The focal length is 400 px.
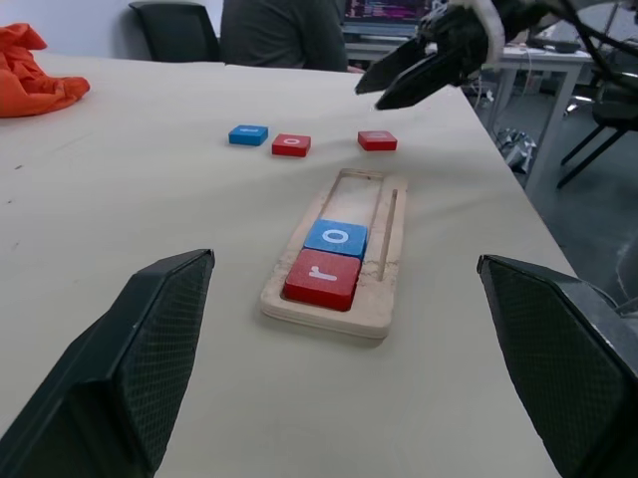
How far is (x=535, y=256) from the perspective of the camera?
218mm

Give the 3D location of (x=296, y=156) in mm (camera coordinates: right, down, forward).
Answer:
(-17, -73, 333)

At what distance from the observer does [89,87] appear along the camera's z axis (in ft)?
1.514

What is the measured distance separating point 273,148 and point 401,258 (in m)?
0.172

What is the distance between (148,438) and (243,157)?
286mm

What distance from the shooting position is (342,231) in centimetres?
20.6

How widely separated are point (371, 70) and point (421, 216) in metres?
0.191

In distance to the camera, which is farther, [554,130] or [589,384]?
[554,130]

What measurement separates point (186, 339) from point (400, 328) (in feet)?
0.355

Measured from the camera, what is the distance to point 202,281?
9.5 centimetres

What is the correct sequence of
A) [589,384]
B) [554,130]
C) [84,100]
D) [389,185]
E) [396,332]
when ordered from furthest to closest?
[554,130]
[84,100]
[389,185]
[396,332]
[589,384]

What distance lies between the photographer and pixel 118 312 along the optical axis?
6.6cm

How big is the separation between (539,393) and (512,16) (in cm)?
29.4

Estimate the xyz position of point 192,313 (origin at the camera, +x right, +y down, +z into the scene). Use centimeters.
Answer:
(-2.7, 1.5, 8.7)

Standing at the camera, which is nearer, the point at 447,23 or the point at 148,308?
the point at 148,308

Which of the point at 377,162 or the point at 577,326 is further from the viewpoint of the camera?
the point at 377,162

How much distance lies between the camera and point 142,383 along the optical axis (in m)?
0.062

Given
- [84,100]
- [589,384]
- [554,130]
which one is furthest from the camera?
[554,130]

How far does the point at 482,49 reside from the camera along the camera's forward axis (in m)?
0.279

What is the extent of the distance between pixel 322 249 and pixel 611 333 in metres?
0.138

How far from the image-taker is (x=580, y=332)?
0.211 ft

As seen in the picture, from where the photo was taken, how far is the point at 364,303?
168 millimetres

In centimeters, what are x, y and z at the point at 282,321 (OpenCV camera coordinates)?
(-1.4, 3.3, 16.8)
